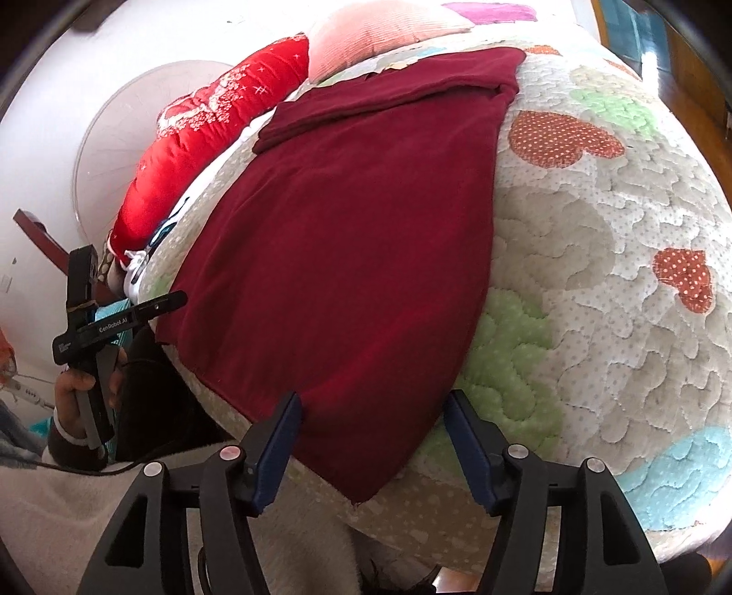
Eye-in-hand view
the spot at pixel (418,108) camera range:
8.5 in.
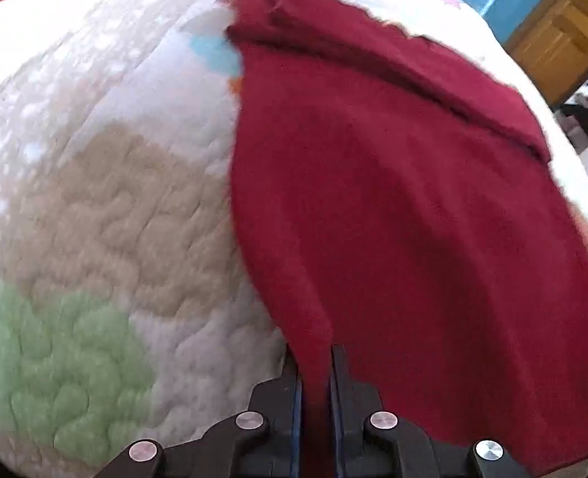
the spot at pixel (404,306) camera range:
6.2 in.
